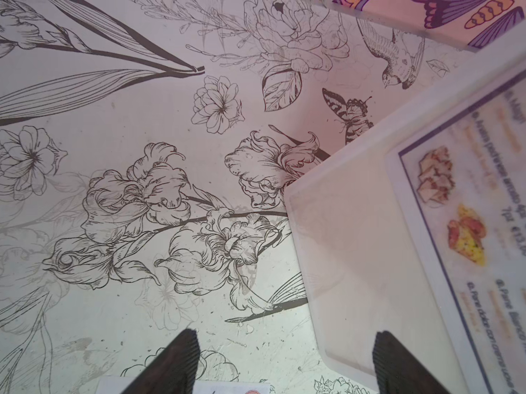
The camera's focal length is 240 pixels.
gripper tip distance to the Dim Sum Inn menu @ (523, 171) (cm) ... 11.4
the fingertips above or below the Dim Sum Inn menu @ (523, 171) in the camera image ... below
